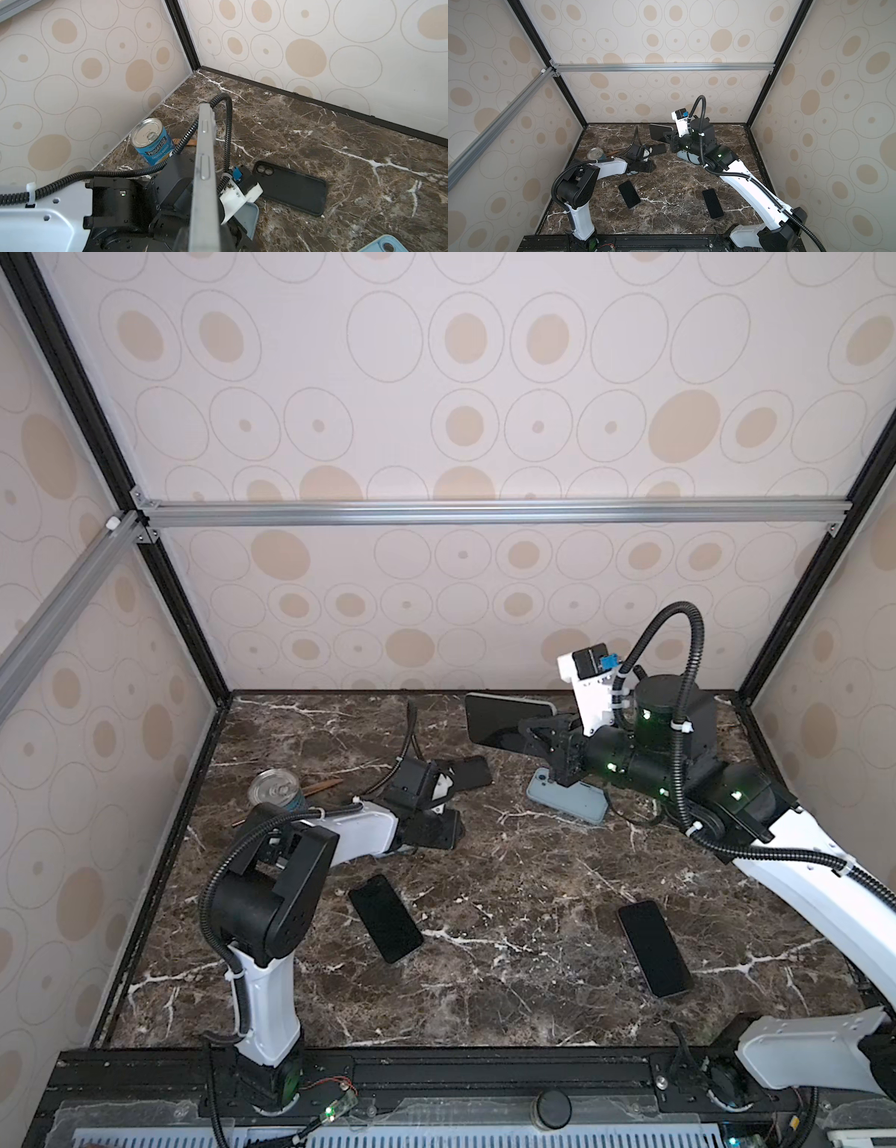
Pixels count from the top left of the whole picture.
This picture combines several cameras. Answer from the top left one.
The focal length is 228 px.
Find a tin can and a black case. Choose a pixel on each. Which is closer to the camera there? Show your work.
Tin can: pixel (152, 141), depth ≈ 52.6 cm
Black case: pixel (291, 185), depth ≈ 46.9 cm
Depths: 46.9 < 52.6
Closer to the camera: black case
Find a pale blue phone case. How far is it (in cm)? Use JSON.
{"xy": [250, 217], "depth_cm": 45.6}
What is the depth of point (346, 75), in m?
0.532
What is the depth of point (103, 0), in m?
0.632
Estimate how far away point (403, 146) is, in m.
0.459
